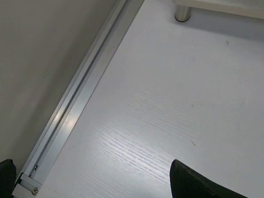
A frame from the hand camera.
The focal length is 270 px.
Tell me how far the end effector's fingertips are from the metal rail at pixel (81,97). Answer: about 12.2 inches
